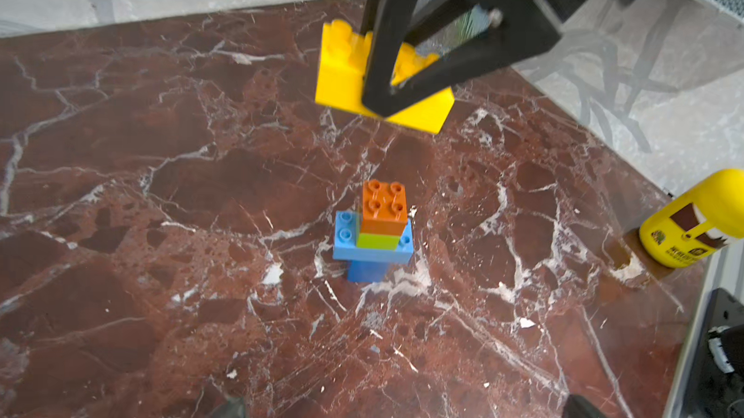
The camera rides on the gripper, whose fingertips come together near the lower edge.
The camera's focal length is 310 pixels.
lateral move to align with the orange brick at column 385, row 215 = Left: 13mm.
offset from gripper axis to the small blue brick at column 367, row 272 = Left: 33mm, down: 67mm.
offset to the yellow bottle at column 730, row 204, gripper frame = Right: 359mm, down: 40mm, forward: 258mm.
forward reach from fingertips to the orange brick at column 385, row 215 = 140mm.
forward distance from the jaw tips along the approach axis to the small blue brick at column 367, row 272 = 173mm.
